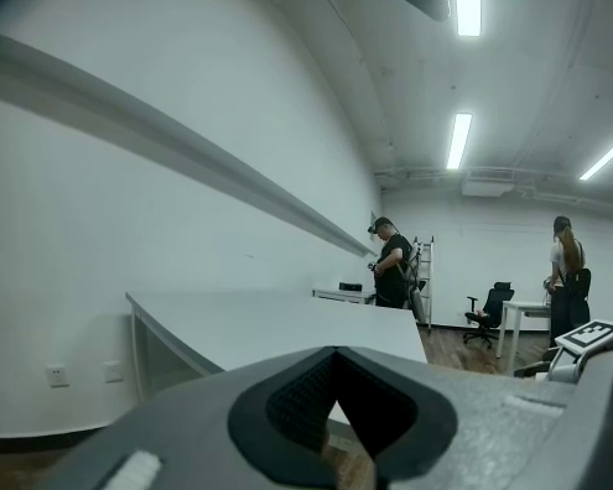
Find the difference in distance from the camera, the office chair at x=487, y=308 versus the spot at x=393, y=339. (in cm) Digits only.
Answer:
173
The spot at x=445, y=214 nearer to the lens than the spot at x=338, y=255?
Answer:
No
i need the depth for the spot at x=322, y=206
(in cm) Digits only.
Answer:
177
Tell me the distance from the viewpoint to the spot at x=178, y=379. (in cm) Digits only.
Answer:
75
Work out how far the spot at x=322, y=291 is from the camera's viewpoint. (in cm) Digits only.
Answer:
179
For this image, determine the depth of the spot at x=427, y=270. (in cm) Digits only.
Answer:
312
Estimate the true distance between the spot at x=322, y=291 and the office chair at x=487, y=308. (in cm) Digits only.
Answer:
295
